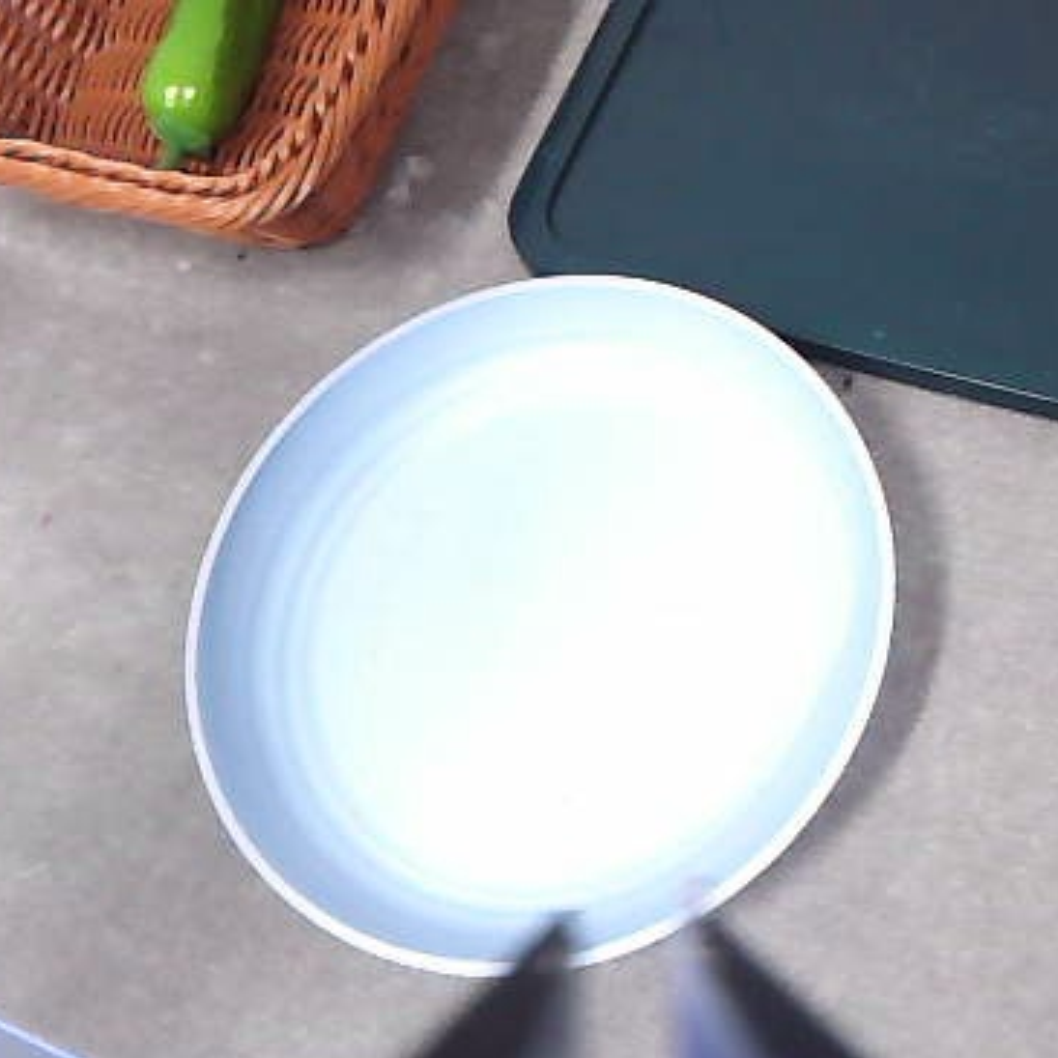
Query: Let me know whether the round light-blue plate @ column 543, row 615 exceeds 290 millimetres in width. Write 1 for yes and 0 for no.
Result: 0
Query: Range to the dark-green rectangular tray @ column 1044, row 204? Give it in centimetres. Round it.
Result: ~37 centimetres
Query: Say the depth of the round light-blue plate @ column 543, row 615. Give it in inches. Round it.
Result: ~15 inches
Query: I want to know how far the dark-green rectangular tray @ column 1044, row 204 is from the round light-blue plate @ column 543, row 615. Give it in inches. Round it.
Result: ~7 inches
